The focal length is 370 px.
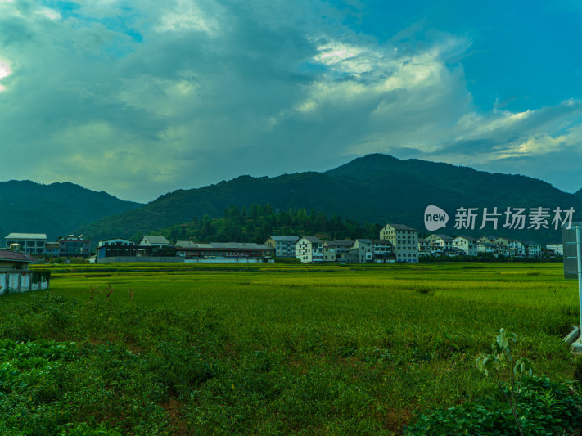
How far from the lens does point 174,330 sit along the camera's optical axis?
10891mm

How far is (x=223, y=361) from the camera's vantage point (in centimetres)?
868

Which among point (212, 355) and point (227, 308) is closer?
point (212, 355)

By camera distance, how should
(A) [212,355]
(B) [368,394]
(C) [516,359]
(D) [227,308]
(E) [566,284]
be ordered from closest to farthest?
(C) [516,359] < (B) [368,394] < (A) [212,355] < (D) [227,308] < (E) [566,284]

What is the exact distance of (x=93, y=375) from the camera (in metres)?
6.82

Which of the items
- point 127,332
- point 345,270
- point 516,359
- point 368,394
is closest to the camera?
point 516,359

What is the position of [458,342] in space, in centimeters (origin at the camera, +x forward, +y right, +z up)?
(1075, 477, -356)

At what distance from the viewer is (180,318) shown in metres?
12.4

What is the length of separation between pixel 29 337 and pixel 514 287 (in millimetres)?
26940

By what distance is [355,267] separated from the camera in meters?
64.1

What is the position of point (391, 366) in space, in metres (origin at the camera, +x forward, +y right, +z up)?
(8.92, 2.39, -3.56)

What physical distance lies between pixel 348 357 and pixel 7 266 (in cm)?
3350

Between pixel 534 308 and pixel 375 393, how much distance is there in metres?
12.5

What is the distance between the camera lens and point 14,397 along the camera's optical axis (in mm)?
5829

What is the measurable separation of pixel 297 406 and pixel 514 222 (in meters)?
45.8

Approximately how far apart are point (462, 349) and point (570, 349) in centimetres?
281

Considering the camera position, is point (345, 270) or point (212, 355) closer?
point (212, 355)

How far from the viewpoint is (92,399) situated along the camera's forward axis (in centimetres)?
583

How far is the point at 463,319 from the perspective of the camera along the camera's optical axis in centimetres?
1396

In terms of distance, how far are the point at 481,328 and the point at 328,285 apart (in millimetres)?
17729

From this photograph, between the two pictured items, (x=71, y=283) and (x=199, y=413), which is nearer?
(x=199, y=413)

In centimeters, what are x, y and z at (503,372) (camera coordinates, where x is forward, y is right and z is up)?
(869, 488, -356)

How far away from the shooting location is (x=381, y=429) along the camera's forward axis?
579 centimetres
